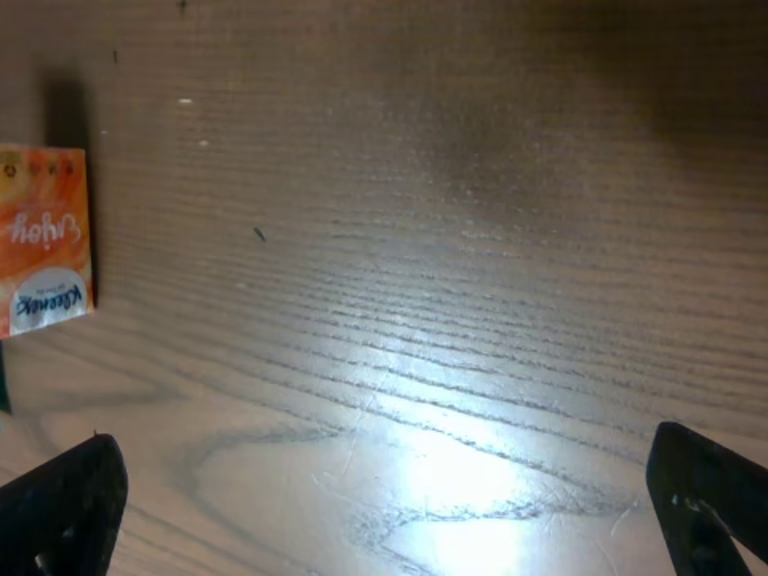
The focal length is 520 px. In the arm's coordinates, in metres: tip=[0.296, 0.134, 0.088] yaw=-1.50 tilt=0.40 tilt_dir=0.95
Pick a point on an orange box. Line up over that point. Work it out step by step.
Orange box: at (5, 189)
Going straight down, the gripper lands at: (461, 335)
Offset right in the image ≈ -0.166 m
Offset up in the image ≈ 0.051 m
Image right, in the arm's axes = (cos(yaw), sin(yaw)) = (cos(-1.50), sin(-1.50)) = (0.071, -0.997)
Image up, in the arm's axes = (-sin(yaw), cos(yaw)) = (0.997, 0.071)
Move = offset right · image right + offset up · image up = -0.166 · (0.071, -0.997) + 0.051 · (0.997, 0.071) = (0.039, 0.169) m
New position = tip + move = (0.296, 0.134) + (0.039, 0.169) = (0.335, 0.303) m
Distance to move = √(0.039² + 0.169²) = 0.173 m
Lined up before the move (within 0.02 m)? 0.173 ≥ 0.02, so no
